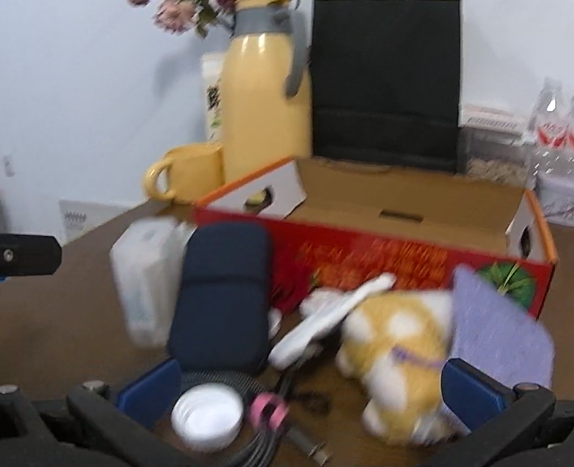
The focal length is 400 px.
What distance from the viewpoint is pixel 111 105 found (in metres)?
1.013

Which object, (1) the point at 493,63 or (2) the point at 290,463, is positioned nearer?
(2) the point at 290,463

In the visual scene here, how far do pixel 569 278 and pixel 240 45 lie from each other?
53.1cm

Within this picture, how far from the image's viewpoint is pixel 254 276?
0.301m

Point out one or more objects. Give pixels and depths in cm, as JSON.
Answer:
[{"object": "white cap", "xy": [207, 415], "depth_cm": 21.3}, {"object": "purple cloth", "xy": [499, 329], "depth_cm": 22.3}]

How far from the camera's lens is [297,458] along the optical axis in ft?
0.656

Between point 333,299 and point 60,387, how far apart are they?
23.6 cm

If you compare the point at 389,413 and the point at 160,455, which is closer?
the point at 160,455

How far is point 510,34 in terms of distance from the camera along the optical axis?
1.857ft

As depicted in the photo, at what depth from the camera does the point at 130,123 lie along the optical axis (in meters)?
1.002

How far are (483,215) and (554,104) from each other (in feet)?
0.986

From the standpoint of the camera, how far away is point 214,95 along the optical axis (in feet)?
2.155

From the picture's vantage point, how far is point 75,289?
1.253ft

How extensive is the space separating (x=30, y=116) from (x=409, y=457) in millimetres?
1530

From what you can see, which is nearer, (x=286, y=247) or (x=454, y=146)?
(x=286, y=247)

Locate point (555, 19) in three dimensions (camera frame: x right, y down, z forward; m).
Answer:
(0.461, -0.392, 0.515)

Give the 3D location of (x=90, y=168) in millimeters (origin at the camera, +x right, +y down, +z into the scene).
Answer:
(-613, -211, 1137)

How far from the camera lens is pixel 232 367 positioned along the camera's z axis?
0.249 meters
